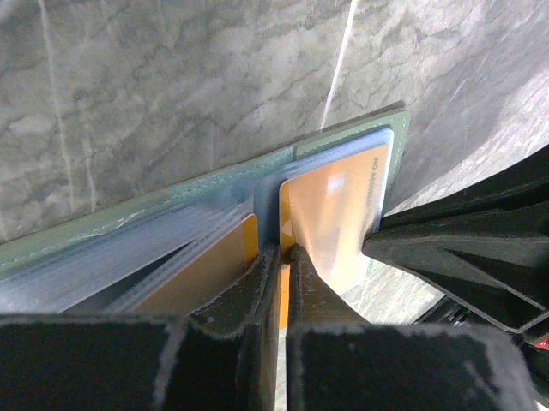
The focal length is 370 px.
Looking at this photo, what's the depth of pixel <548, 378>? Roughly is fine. 32 centimeters
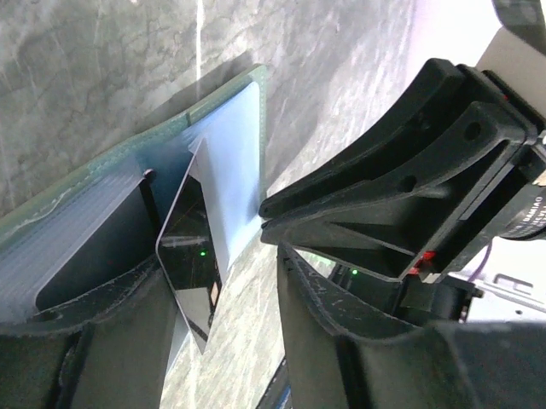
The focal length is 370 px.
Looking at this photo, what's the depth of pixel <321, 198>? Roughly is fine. 19 centimeters
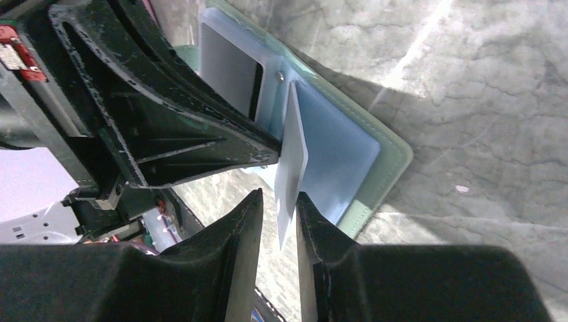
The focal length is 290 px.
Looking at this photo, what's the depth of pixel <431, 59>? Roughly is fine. 10 centimeters
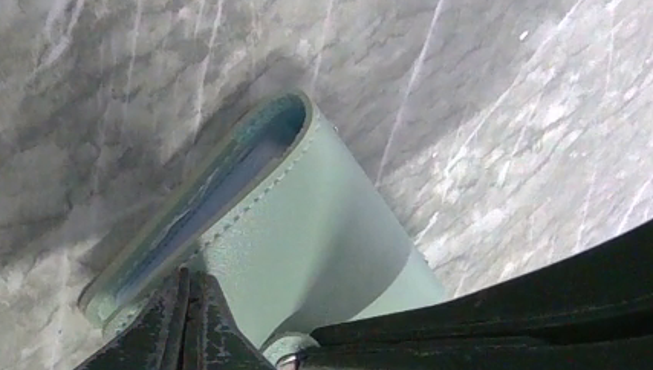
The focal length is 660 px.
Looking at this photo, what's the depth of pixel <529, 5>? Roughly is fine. 22 centimeters
